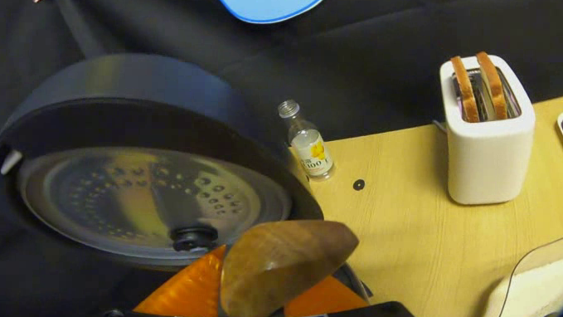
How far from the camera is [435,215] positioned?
37.5 cm

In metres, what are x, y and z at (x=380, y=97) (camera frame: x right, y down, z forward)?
(0.228, -0.150, 0.563)

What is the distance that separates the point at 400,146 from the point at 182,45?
57.6cm

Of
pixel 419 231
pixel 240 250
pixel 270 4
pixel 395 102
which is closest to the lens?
pixel 240 250

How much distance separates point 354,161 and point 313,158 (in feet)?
0.46

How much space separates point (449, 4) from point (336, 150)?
46.1 centimetres

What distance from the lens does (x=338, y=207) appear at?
1.619 feet

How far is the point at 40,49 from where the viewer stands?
520mm

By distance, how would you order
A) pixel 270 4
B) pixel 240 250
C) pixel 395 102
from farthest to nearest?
pixel 395 102 > pixel 270 4 > pixel 240 250

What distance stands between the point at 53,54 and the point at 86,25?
0.19 meters

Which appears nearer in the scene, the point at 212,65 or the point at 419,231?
the point at 419,231

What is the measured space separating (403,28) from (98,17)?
0.80 meters

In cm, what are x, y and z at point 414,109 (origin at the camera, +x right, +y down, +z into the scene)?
(31.8, -11.9, 56.5)

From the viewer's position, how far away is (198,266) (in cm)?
11.2

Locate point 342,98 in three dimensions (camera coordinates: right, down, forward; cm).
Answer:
(14.2, -15.2, 58.7)

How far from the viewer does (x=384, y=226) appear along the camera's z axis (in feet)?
1.35

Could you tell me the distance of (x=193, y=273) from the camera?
10.6 centimetres

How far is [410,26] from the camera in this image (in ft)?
1.40

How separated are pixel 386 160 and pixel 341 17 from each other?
341 millimetres

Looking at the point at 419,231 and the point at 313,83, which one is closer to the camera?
the point at 419,231

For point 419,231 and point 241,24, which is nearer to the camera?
point 419,231

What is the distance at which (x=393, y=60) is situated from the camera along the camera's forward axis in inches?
19.41

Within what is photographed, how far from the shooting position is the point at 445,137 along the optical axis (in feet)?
1.59
